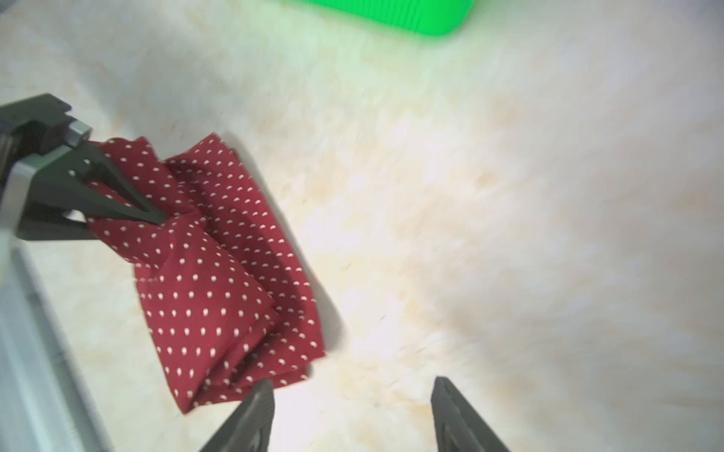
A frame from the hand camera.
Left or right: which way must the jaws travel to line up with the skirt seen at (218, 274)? left
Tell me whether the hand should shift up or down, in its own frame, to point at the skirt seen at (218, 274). down
